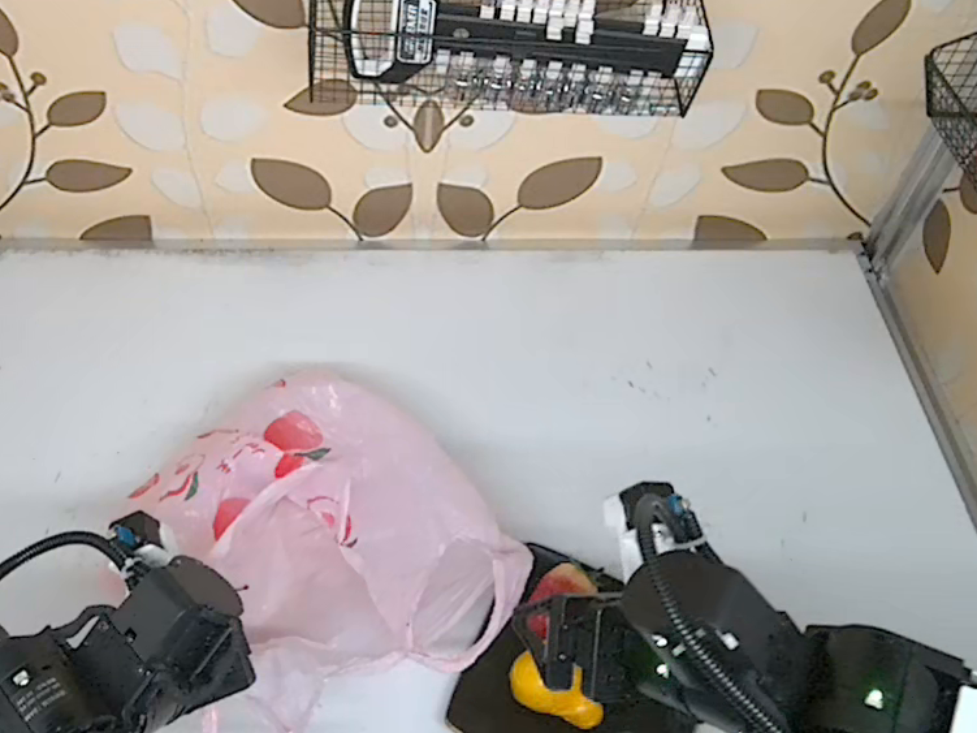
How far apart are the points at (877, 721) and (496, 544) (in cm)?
36.1
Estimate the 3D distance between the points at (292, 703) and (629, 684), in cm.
24.9
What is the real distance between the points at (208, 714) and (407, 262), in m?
0.669
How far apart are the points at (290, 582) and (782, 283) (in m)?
0.717
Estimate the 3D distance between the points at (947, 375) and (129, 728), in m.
1.042
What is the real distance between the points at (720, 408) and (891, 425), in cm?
18.6
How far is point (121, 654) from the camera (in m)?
0.566
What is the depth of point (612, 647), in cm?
64.2
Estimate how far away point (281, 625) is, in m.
0.928
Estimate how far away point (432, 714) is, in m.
0.858
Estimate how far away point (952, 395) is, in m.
1.143
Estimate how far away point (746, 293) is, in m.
1.209
